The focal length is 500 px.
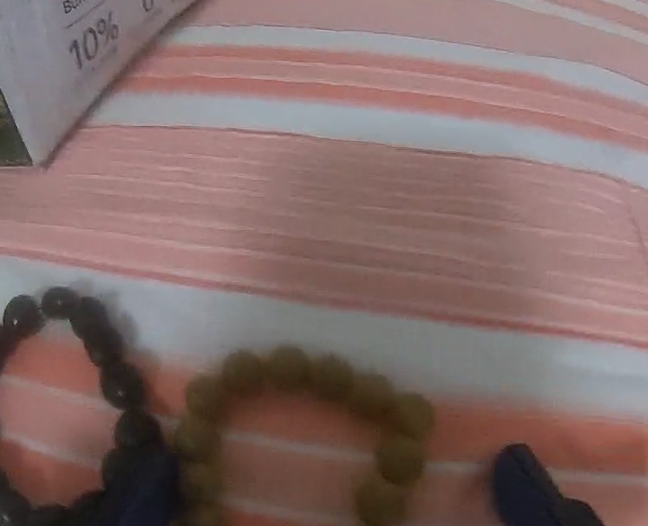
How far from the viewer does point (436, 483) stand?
11.0cm

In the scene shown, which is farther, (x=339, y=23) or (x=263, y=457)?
(x=339, y=23)

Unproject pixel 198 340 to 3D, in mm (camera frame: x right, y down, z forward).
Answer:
(-35, 22, 137)

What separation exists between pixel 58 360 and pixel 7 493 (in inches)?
1.71

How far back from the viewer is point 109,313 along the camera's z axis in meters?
0.14

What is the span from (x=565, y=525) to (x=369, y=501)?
0.05 metres

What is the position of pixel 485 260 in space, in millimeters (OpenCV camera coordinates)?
(51, -1, 155)

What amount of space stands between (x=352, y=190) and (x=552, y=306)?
0.08m

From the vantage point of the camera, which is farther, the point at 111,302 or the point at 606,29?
the point at 606,29

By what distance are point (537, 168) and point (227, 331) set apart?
134 millimetres

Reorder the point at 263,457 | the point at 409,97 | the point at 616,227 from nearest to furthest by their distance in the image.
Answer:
the point at 263,457 → the point at 616,227 → the point at 409,97

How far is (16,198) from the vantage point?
7.12 inches

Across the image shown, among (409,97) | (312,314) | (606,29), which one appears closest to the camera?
(312,314)

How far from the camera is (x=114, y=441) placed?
11.7 centimetres

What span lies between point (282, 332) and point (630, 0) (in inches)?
17.52

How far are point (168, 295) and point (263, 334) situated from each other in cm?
3.4

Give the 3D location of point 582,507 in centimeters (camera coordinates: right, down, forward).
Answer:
(4.9, 4.5, 7.7)

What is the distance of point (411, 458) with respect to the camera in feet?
0.36

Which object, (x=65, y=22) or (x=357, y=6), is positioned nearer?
(x=65, y=22)

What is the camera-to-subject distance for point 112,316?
5.63 inches

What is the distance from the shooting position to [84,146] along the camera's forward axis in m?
0.20

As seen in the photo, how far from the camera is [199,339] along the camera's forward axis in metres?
0.14

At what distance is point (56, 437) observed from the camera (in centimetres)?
11.8
